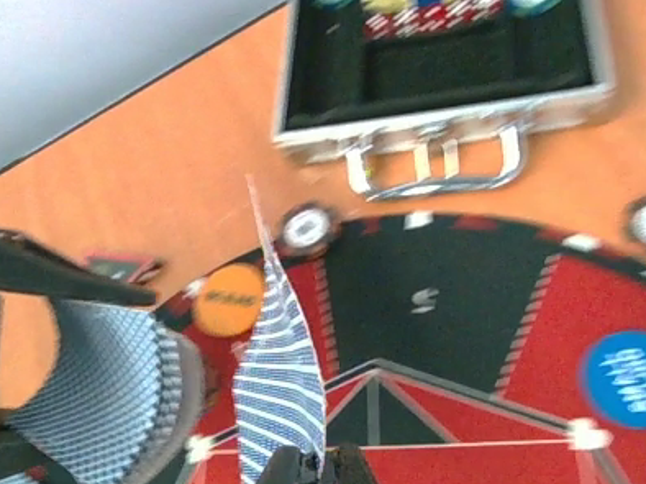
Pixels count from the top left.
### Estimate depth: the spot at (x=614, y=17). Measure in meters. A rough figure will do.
I'd say 0.43m.

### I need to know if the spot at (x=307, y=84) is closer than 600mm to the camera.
Yes

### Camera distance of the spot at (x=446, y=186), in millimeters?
It's roughly 395mm from the lens.

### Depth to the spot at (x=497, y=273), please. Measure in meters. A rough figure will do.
Estimated at 0.36m.

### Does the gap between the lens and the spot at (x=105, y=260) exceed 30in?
No

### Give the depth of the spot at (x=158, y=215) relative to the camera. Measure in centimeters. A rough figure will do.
Around 47cm.

